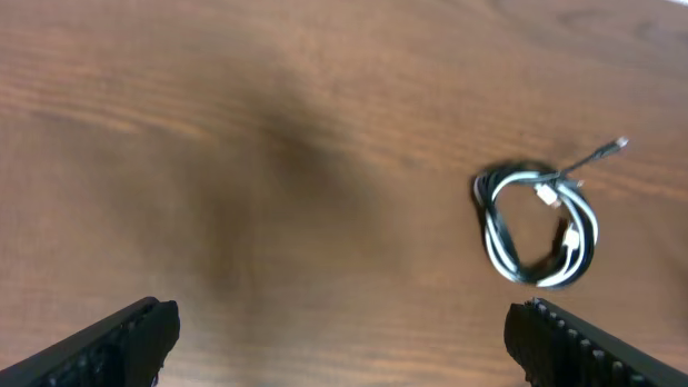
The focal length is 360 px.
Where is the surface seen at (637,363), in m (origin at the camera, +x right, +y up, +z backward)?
(0.051, -0.029, -0.062)

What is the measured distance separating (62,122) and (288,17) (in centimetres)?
22.1

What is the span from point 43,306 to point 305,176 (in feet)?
0.662

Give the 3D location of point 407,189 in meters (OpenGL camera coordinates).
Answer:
(0.058, 0.004, -0.331)

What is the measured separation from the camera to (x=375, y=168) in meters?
0.330

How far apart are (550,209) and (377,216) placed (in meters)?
0.188

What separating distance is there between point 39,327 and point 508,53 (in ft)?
1.653

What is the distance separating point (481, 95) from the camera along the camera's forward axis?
0.392 m

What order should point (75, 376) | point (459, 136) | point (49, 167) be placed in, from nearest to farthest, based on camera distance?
point (75, 376) < point (49, 167) < point (459, 136)

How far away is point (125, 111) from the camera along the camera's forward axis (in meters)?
0.292

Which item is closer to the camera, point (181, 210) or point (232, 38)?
point (181, 210)

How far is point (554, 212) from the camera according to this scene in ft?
1.194

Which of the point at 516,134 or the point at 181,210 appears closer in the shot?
the point at 181,210

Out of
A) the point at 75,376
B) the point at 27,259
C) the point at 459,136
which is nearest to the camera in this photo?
the point at 75,376

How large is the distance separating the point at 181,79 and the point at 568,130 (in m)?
0.409

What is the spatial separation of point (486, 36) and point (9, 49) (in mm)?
463

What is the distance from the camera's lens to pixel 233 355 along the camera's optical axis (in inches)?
10.04

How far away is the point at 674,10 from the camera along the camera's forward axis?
1.782ft

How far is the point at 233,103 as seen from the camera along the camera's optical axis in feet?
1.041

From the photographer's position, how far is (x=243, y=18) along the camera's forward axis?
0.350 metres

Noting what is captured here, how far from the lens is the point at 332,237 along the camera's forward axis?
0.983 feet

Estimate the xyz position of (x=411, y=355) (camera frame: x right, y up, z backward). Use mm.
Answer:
(54, -128, -284)

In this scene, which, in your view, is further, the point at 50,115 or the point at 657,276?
the point at 657,276
